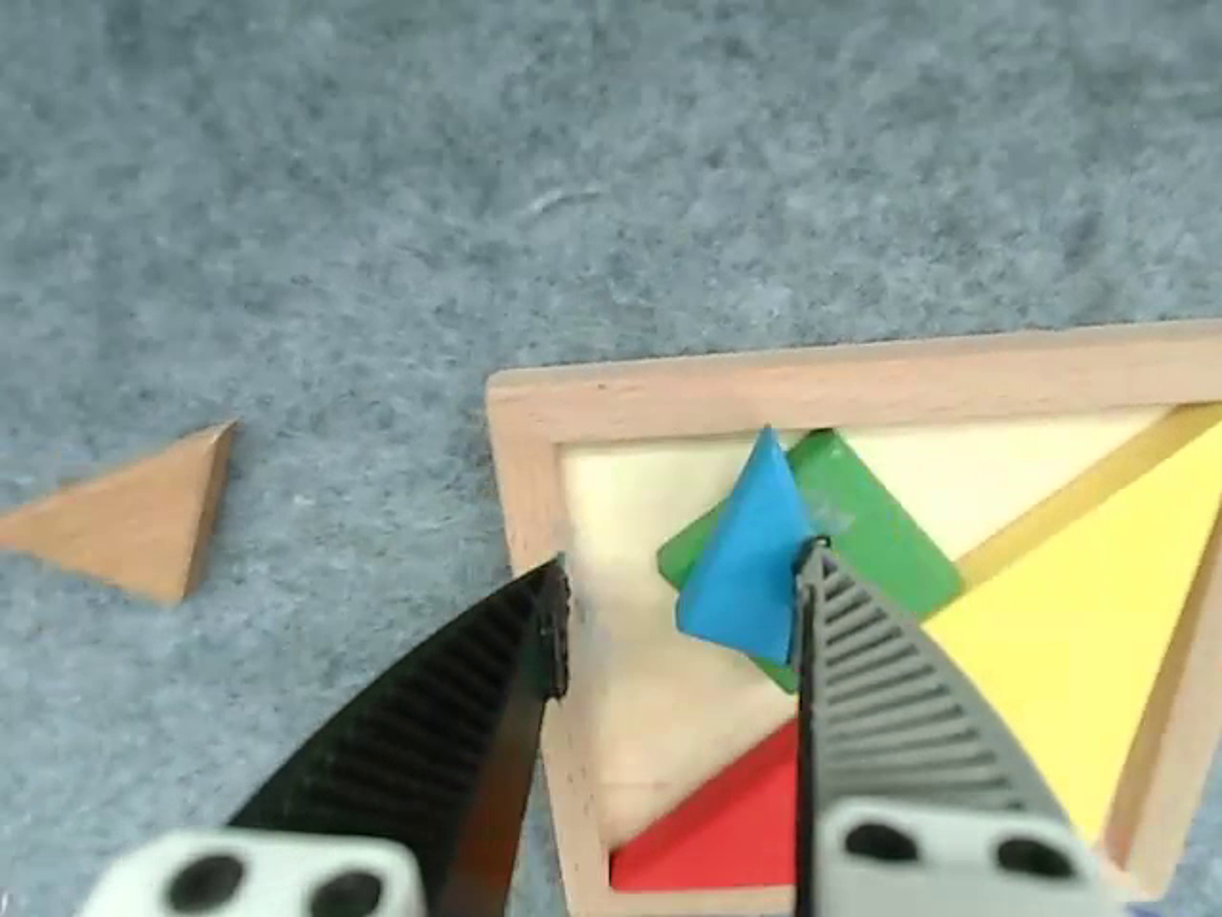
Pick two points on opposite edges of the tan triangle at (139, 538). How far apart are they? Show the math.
Real size ~ 2.5 cm
Edges: (111, 470), (167, 604)
Size in the image = sqrt((167 - 111)**2 + (604 - 470)**2) = 145 px
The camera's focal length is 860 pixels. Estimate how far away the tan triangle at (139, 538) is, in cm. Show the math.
Depth = focal length * real size / size in the image = 860 * 2.5 / 145 = 14.8 cm
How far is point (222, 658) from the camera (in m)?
0.16
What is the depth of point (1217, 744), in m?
0.17
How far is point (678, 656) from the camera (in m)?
0.15
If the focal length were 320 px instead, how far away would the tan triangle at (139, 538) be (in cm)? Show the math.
Depth = focal length * real size / size in the image = 320 * 2.5 / 145 = 5.5 cm
